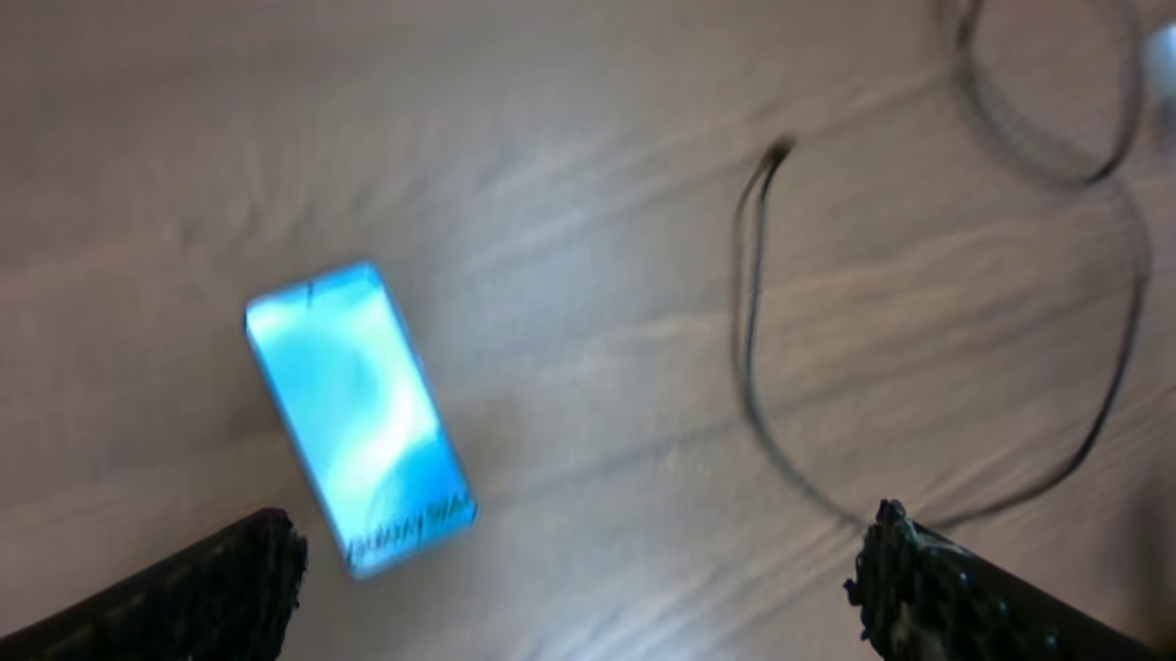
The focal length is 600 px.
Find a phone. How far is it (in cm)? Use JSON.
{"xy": [324, 327], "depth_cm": 31.7}
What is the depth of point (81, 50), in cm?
30.3
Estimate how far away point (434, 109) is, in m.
0.345
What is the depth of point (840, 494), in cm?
40.4
